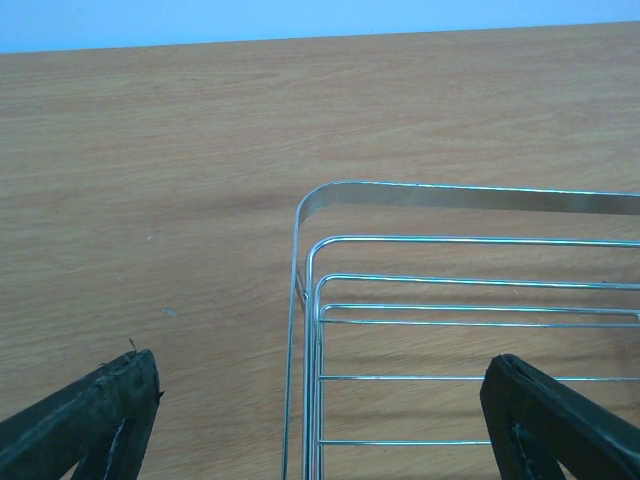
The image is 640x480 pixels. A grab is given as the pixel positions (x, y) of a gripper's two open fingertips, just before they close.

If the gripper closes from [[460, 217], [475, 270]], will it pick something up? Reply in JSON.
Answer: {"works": true}

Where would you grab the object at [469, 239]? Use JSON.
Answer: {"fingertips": [[474, 227], [485, 258]]}

